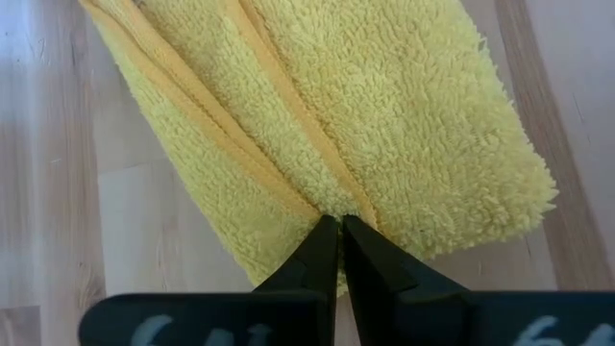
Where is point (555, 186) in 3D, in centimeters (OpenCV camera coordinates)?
(6.7, 0.3, 8.3)

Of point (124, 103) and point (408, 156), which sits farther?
point (124, 103)

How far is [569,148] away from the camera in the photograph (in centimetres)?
8.3

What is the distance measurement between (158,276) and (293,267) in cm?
7.9

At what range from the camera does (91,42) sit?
0.127 metres

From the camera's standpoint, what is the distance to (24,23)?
139mm

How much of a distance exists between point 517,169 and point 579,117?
2.1 cm

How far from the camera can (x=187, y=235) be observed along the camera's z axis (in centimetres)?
11.5

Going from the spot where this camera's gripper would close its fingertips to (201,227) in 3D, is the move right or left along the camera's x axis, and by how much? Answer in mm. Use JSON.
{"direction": "left", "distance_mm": 50}

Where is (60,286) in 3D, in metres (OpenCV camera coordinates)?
(-0.110, 0.049, 0.135)

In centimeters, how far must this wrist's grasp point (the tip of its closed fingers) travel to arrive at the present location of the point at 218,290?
4.9

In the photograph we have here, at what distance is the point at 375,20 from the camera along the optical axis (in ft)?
0.317

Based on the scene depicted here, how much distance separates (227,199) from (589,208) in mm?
106

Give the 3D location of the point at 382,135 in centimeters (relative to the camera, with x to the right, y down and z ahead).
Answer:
(2.3, -1.3, 9.7)

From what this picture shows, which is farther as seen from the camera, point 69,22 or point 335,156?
point 69,22

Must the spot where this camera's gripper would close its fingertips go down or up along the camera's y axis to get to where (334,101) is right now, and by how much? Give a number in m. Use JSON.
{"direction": "up", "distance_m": 0.043}

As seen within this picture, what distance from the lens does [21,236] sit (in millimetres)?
142

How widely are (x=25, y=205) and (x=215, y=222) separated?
0.335 feet

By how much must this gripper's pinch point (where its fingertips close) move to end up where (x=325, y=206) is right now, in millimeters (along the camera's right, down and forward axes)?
(-5, -9, -8)

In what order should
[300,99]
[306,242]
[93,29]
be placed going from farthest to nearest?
[93,29], [300,99], [306,242]

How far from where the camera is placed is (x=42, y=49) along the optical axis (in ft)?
0.449

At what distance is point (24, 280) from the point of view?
0.464 ft

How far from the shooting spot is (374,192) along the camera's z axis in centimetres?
9.8

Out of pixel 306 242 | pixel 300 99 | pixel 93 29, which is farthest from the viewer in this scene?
pixel 93 29

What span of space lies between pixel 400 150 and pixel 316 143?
26 millimetres

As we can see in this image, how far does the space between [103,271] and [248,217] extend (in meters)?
0.073

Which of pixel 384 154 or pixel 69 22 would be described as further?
pixel 69 22
